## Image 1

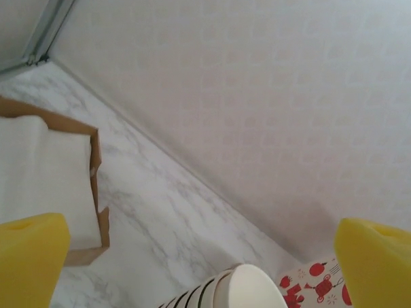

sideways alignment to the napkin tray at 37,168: Left by 22 cm
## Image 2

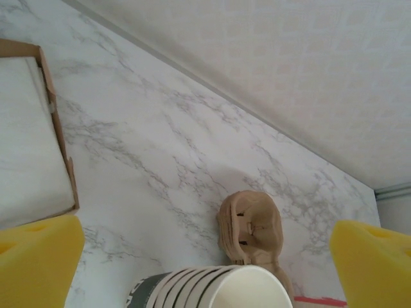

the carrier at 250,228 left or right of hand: Right
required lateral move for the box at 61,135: Left
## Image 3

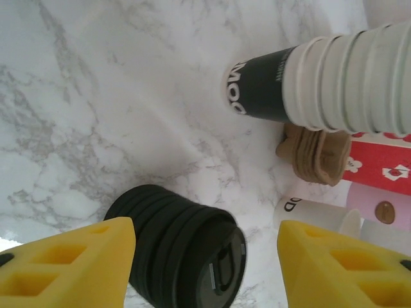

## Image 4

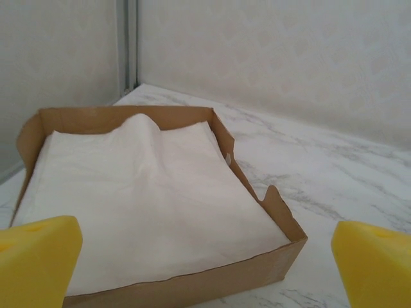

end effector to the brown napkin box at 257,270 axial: 5 cm
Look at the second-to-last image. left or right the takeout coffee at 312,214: Right
